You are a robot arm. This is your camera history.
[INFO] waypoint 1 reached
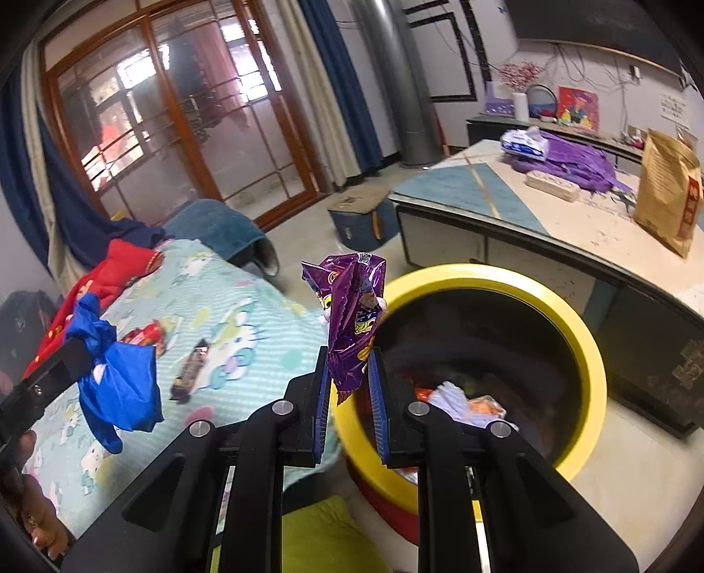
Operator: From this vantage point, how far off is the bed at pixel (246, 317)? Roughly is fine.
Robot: About 0.27 m from the camera.
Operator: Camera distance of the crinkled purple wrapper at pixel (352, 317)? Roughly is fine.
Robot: Somewhere near 0.10 m.
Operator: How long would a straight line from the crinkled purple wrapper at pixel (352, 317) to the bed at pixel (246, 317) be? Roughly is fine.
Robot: 0.20 m
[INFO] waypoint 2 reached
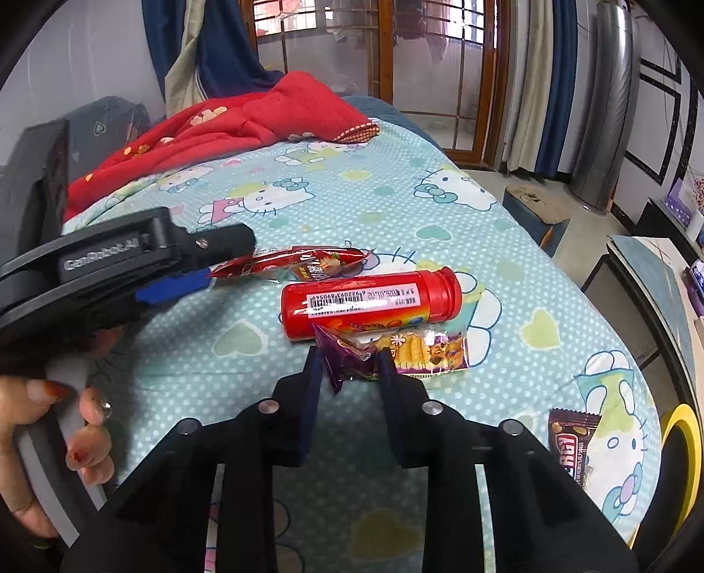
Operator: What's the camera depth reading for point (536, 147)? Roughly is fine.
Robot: The camera is 1.29 m from point (536, 147).
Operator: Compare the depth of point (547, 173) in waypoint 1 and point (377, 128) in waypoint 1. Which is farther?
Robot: It's point (377, 128) in waypoint 1.
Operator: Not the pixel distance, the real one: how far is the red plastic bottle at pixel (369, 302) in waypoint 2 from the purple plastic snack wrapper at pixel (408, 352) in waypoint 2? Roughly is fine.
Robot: roughly 0.03 m
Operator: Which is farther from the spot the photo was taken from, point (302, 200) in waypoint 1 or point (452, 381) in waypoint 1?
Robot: Point (302, 200) in waypoint 1 is further.
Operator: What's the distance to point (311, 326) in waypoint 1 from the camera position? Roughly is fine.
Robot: Roughly 0.25 m.
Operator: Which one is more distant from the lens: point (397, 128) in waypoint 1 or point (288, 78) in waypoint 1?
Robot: Point (397, 128) in waypoint 1 is further.
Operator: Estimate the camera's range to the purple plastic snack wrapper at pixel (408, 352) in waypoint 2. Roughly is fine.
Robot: Estimated at 0.13 m.
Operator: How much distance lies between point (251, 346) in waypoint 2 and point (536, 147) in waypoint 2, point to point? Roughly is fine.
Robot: 2.00 m
